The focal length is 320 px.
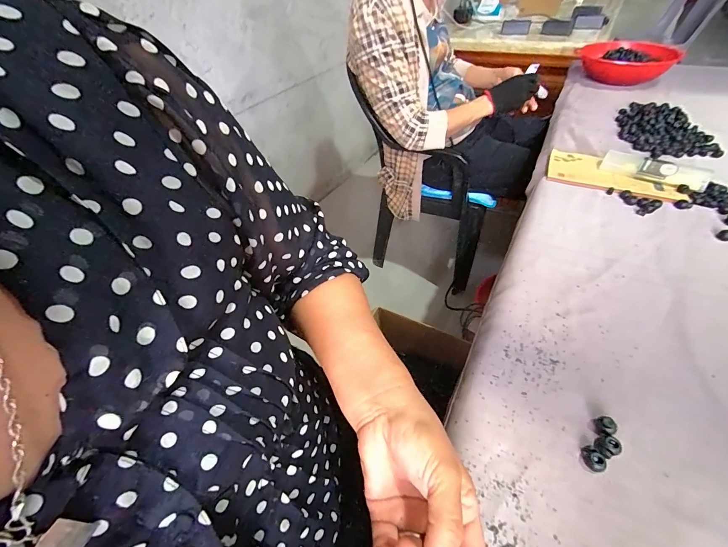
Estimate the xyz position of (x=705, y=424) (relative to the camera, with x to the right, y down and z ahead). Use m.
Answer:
(0.313, 0.138, 0.296)

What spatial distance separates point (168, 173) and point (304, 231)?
0.141 metres

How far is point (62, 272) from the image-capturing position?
13.1cm

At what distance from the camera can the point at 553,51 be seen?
1.532 m

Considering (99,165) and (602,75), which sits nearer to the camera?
(99,165)

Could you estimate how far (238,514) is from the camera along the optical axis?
0.659ft

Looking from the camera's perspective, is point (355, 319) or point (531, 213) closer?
point (355, 319)

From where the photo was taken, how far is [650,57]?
0.926 meters

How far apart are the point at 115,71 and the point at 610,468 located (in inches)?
17.37

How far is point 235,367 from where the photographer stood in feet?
0.682

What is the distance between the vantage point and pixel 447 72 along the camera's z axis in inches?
34.13

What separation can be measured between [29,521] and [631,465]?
1.318 ft

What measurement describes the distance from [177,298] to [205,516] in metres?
0.114

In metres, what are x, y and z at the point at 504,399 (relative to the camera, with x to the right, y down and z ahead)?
(0.141, 0.127, 0.326)

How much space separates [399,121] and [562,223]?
43.7 cm

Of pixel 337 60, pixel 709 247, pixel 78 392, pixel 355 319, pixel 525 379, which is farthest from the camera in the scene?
pixel 337 60

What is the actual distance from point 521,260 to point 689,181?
1.235ft

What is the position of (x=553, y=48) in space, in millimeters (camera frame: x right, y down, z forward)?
(897, -1064, 1534)

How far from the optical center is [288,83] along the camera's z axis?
1192 mm

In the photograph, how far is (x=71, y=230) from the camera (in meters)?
0.140

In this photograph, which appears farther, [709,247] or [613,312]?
[709,247]

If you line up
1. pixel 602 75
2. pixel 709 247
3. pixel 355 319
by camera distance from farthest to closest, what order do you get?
pixel 602 75 → pixel 709 247 → pixel 355 319

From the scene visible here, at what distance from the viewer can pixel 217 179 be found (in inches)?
7.70
